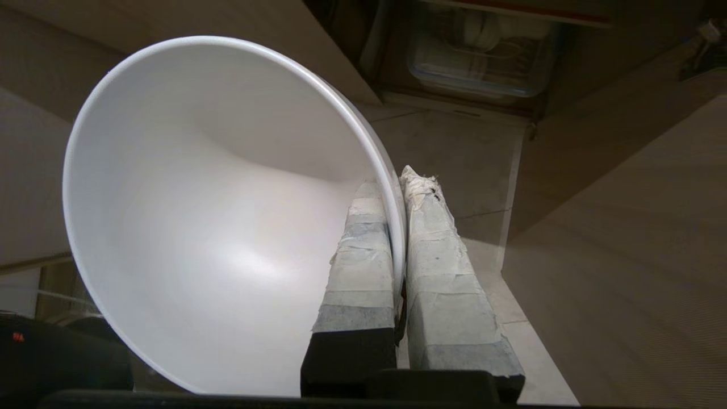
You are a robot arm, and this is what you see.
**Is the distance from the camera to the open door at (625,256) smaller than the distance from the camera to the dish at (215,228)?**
Nope.

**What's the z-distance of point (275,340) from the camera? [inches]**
About 6.0 inches.

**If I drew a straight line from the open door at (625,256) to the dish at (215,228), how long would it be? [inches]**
About 16.6 inches.

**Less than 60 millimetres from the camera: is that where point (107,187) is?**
Nope.

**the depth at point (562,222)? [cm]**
About 61.3 centimetres.

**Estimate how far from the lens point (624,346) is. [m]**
About 0.373 metres.

